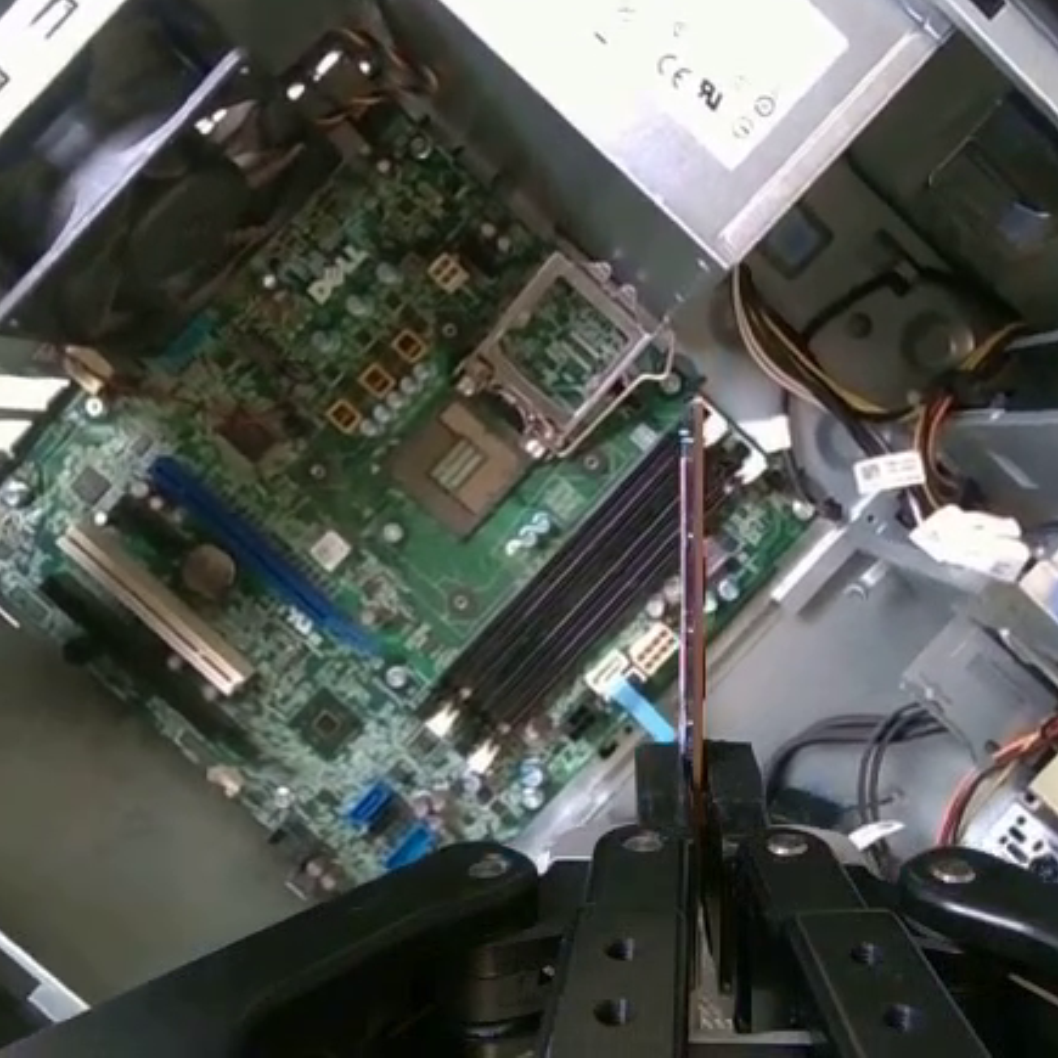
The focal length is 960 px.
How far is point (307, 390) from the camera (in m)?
0.372
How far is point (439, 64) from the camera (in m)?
0.290
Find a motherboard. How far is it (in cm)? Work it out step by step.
Position in the image: (358, 533)
Edge pixels: (189, 757), (625, 292)
Span in pixels = sqrt((625 - 189)**2 + (757 - 292)**2) = 637 px
Real span ~ 24.9 cm
Depth = focal length * real span / span in pixels = 960 * 24.9 / 637 = 37.5 cm
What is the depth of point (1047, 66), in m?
0.224
